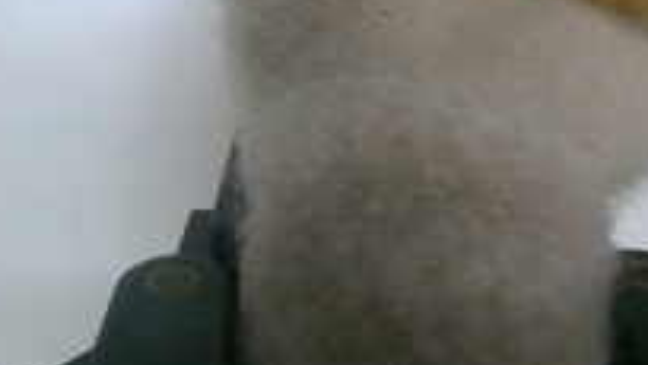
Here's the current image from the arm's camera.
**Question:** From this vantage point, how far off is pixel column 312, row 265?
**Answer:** Looks like 2.8 inches.

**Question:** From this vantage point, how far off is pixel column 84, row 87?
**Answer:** Looks like 5.9 inches.

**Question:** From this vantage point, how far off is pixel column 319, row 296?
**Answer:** Looks like 2.7 inches.

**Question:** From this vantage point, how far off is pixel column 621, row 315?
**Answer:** Looks like 2.9 inches.

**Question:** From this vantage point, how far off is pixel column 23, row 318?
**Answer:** Looks like 5.7 inches.

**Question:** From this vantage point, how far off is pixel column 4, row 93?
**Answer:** Looks like 5.8 inches.

